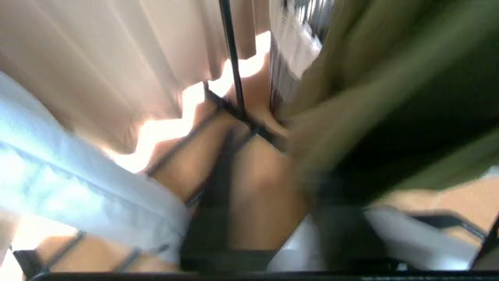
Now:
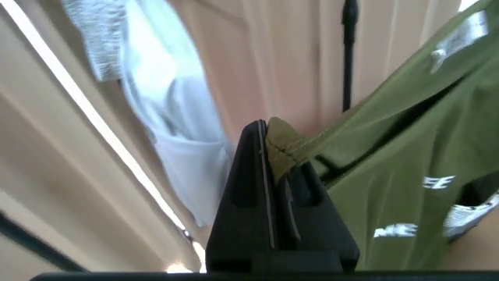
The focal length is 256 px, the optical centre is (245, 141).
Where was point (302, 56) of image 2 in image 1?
out of view
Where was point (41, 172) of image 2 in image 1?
out of view
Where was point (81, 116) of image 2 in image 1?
out of view
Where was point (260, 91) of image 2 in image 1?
out of view
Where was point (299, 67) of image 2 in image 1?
out of view
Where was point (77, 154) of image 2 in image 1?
out of view
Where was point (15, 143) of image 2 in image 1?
out of view
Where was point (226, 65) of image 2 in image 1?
out of view
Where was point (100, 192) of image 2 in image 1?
out of view
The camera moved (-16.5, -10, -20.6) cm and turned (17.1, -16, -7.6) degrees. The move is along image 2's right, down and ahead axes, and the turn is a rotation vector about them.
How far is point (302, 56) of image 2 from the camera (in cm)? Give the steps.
Match in image 1: out of view, so can't triangulate
Depth ≈ 75.8 cm
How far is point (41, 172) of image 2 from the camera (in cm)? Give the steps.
Match in image 1: out of view, so can't triangulate
Depth ≈ 55.9 cm
